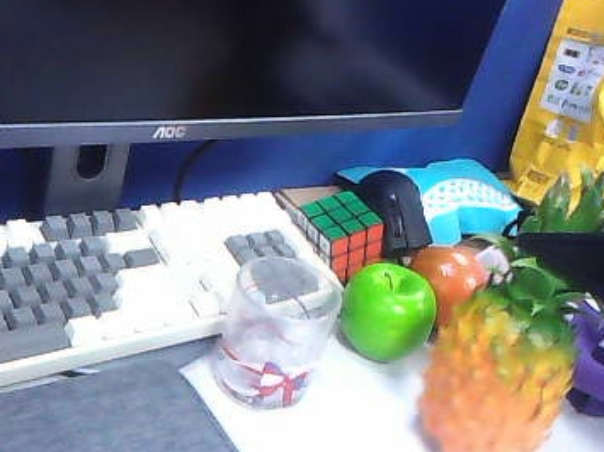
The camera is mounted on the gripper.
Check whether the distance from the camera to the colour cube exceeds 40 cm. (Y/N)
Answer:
Y.
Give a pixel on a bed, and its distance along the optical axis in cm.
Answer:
I can't see the bed here.
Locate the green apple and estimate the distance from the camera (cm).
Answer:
[388, 311], 63 cm
